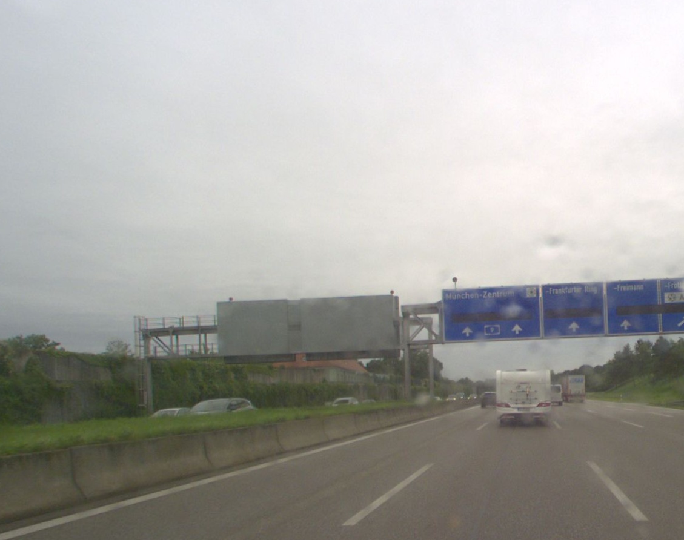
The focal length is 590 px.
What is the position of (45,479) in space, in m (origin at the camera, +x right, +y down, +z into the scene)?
(-3.91, 2.90, 9.23)

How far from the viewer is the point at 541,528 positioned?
19.2 feet

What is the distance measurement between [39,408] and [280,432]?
1541 inches

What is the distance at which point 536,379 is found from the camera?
23424 millimetres

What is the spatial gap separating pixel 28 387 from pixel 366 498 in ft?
152

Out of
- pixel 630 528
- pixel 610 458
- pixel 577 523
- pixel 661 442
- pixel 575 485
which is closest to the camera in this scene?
pixel 630 528

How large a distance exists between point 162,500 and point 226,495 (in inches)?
33.5

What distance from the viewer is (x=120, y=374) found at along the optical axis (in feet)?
198

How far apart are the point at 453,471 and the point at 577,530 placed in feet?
17.5

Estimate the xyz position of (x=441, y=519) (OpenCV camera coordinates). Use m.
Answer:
(1.13, 2.91, 6.69)

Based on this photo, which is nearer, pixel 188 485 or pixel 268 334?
pixel 188 485

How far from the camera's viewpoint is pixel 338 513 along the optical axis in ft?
24.3

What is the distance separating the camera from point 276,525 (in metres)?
7.12

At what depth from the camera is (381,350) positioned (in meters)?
55.3

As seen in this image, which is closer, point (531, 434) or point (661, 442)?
point (661, 442)

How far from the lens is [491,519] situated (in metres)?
6.52

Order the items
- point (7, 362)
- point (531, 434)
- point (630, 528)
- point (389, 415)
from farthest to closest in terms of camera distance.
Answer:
point (7, 362), point (389, 415), point (531, 434), point (630, 528)

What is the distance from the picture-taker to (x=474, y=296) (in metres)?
41.0

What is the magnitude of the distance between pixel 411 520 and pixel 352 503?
1.54m

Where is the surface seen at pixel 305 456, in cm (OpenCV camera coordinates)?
(-91, 459, 1513)

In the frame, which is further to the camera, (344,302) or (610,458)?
(344,302)

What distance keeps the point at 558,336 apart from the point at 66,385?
38561mm

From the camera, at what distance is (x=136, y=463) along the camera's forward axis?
1102 centimetres
